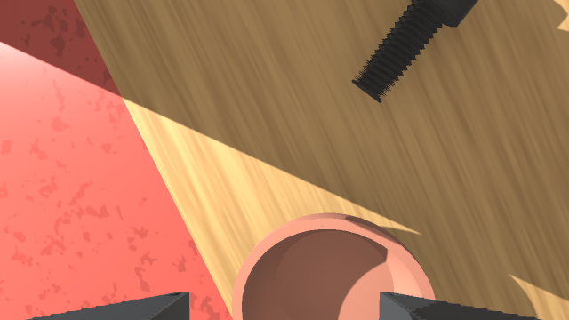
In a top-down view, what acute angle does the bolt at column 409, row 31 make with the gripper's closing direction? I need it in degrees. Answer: 54
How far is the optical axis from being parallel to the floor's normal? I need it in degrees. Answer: 14
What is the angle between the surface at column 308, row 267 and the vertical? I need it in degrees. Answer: 90
